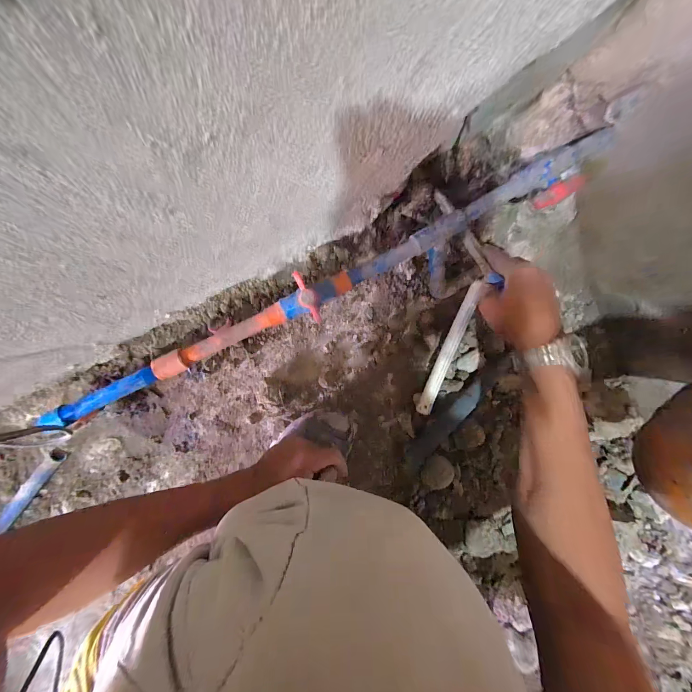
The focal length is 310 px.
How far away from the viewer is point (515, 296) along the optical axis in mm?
328

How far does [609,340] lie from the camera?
0.493 metres

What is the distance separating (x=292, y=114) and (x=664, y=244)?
1.625 ft

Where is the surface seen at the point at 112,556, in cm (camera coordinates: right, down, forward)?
(-21.0, 18.9, 27.5)

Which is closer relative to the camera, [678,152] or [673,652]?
[678,152]

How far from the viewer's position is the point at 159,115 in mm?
140

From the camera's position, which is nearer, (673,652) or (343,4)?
(343,4)

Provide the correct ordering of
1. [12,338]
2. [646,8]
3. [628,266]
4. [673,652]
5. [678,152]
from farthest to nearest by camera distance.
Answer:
1. [673,652]
2. [628,266]
3. [678,152]
4. [646,8]
5. [12,338]

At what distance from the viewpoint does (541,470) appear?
303mm

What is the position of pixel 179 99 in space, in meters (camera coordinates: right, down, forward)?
(-0.074, -0.110, 0.137)

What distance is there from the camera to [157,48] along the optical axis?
11.4cm

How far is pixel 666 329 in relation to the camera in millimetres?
431

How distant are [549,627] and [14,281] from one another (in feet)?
1.657

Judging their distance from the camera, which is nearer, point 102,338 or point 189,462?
point 102,338

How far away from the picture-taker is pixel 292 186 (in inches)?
10.45

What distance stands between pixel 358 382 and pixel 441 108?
0.360 metres

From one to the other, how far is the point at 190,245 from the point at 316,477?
0.310 meters

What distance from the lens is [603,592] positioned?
257mm

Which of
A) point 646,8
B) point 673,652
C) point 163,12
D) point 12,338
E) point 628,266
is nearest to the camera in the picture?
point 163,12

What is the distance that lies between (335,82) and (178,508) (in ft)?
1.352

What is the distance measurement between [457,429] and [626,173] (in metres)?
0.407

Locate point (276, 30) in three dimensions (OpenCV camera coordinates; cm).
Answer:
(-3.0, -13.5, 13.0)

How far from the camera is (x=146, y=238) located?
0.226m
